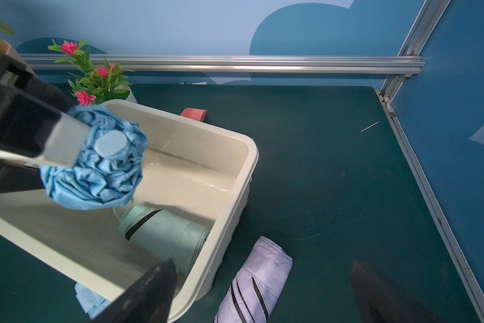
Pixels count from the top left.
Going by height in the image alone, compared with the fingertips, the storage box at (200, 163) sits higher.
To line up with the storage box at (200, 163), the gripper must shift left.
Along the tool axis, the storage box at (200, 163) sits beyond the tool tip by 26.7 cm.
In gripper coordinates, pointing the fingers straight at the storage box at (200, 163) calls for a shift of 12.0 cm to the left and 7.2 cm down.
